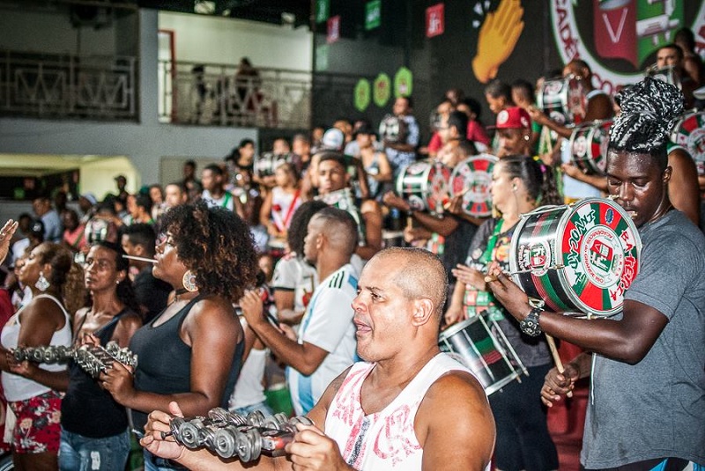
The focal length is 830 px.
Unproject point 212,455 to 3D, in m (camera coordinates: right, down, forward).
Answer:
(-0.43, 0.68, 2.54)

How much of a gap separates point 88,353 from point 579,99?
4.96 metres

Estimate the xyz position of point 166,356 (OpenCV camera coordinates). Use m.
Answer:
(-0.77, 0.50, 3.40)

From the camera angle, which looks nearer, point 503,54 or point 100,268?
point 100,268

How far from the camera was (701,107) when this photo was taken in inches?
245

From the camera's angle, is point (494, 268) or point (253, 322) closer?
point (494, 268)

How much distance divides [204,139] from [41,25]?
5.24 m

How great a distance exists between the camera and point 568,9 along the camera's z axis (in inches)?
356

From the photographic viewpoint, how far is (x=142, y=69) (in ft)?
55.9

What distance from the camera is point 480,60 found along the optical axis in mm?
10742

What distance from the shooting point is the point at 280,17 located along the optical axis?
64.1ft

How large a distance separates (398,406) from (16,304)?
585 centimetres

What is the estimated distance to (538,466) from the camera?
4.53 metres

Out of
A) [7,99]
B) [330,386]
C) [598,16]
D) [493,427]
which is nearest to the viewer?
[493,427]

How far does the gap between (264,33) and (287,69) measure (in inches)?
91.4

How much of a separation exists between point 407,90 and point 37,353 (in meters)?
9.10

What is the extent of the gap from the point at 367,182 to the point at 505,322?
469 cm

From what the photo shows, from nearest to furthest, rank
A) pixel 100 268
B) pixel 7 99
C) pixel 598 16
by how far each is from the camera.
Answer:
1. pixel 100 268
2. pixel 598 16
3. pixel 7 99

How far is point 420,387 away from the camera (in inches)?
92.1

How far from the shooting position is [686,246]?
9.62ft

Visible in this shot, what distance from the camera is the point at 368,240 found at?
6.86m

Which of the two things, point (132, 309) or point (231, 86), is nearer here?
point (132, 309)

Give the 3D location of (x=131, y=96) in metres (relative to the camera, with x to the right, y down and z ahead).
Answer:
(-4.54, -2.86, 16.98)
